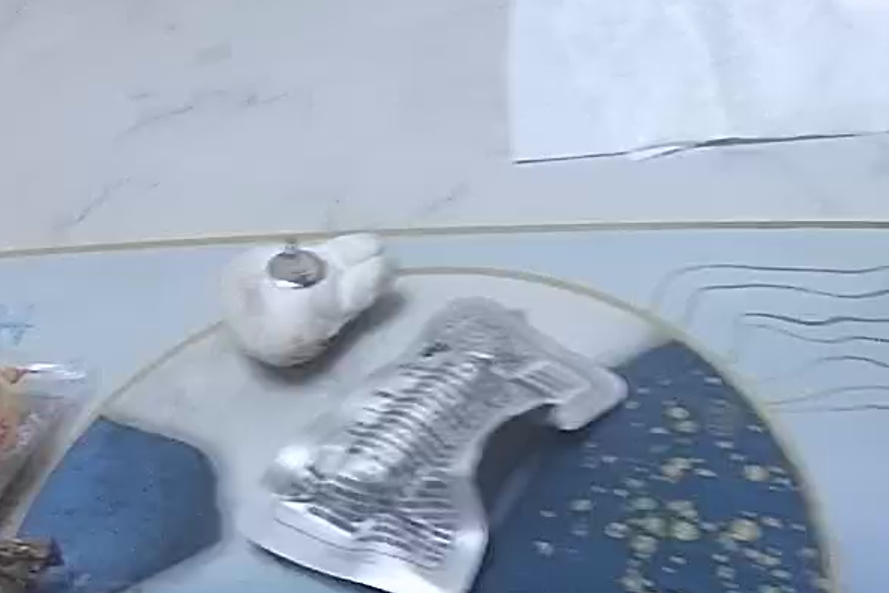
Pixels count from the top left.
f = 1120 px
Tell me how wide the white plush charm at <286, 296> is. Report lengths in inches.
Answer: Approximately 2.0 inches.
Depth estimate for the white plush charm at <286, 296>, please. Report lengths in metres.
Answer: 0.344 metres or so.
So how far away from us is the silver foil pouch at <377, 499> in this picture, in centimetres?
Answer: 30.9 centimetres or so.
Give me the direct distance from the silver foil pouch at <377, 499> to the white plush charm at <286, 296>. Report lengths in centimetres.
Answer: Estimated: 7.9 centimetres.
